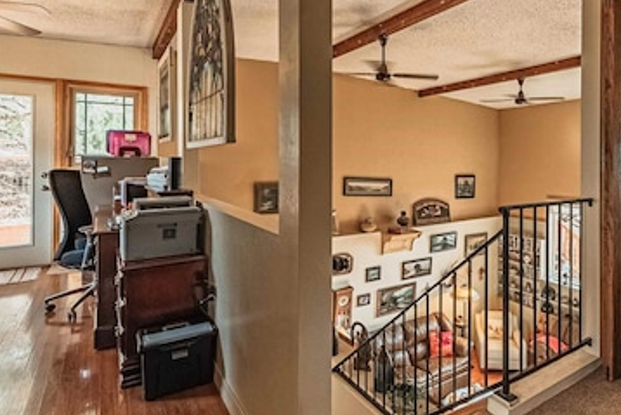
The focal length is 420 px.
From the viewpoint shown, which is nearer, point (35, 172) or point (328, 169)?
point (328, 169)

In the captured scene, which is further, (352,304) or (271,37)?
(352,304)

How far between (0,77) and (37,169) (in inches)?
41.3

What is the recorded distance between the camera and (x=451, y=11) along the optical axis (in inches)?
137

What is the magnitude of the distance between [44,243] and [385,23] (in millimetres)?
4565

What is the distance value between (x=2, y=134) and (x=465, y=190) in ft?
23.7

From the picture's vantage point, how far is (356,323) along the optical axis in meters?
7.26

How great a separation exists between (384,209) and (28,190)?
16.0 ft

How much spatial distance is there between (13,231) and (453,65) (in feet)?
18.2

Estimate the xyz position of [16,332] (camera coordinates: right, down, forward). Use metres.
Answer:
(-1.97, 0.83, 3.68)

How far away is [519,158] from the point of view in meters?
8.25

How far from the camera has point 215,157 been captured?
5.84 metres

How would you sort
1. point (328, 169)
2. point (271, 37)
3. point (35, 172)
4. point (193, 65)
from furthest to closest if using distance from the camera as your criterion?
point (35, 172)
point (271, 37)
point (193, 65)
point (328, 169)

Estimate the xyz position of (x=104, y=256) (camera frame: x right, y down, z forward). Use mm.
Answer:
(-1281, 283, 3252)

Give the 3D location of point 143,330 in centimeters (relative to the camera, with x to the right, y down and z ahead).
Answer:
(-84, 64, 267)

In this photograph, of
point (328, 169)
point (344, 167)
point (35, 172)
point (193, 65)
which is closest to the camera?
point (328, 169)

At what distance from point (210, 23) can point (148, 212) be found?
118 centimetres

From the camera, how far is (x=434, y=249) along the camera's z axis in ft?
26.2

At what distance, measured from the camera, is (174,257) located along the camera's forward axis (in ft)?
9.24

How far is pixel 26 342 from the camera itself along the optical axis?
345cm

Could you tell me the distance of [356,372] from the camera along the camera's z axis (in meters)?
5.70

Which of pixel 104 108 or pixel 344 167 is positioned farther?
pixel 344 167

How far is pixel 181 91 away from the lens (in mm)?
3611
